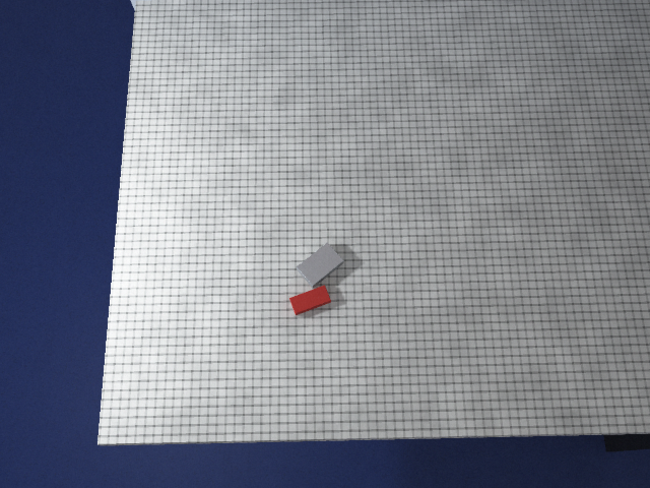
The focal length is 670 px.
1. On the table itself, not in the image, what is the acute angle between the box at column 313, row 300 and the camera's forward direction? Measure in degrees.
68
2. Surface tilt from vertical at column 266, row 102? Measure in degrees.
90
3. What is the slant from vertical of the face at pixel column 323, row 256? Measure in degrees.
90
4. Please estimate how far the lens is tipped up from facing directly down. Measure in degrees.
19
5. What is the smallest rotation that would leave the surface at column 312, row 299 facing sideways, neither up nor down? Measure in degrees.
90
